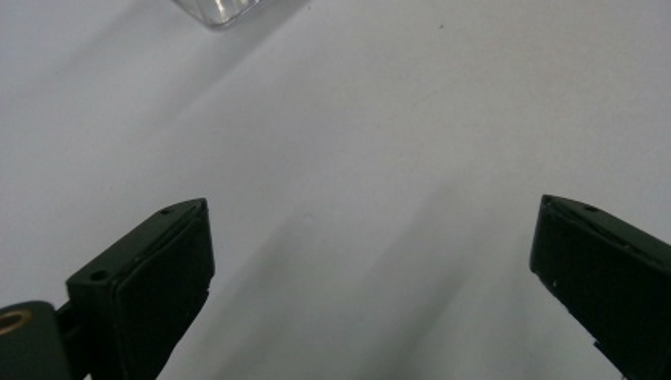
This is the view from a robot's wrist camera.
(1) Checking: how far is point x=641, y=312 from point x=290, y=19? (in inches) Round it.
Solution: 7 inches
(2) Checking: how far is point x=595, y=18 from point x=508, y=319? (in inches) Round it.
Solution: 6 inches
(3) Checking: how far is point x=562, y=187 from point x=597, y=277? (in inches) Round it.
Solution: 3 inches
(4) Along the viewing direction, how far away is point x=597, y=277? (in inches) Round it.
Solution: 3 inches
